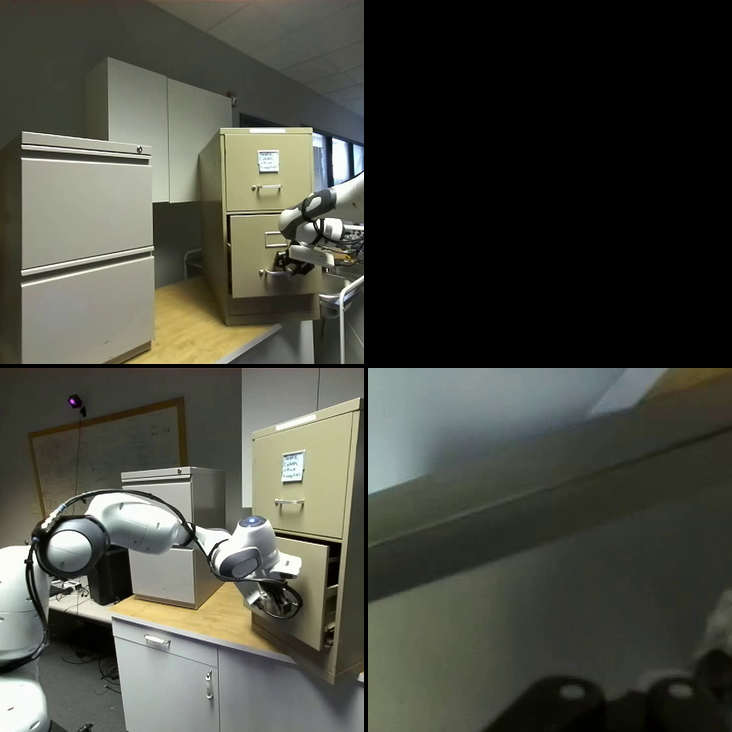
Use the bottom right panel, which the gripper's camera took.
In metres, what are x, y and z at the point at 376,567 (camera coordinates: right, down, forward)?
(-0.073, 0.008, 0.312)

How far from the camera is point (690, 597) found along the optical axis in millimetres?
192

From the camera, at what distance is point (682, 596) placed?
193mm

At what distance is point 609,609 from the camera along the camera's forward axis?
0.641ft

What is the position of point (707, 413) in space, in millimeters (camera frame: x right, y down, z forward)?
(72, -63, 327)

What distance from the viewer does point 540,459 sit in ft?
1.102

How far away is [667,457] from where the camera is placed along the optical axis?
0.315 meters

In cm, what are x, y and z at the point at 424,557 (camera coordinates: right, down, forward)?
(-5.2, 0.4, 30.8)

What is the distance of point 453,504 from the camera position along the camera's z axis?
32.8cm

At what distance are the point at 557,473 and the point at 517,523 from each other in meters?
0.033

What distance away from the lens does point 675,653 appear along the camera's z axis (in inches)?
7.14

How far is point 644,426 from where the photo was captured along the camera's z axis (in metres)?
0.332

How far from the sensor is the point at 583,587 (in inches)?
7.98
